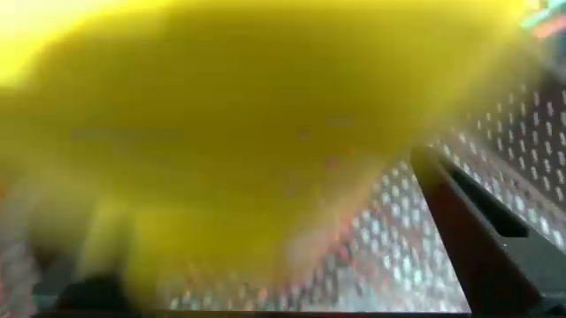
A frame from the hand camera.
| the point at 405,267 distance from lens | 23 cm |
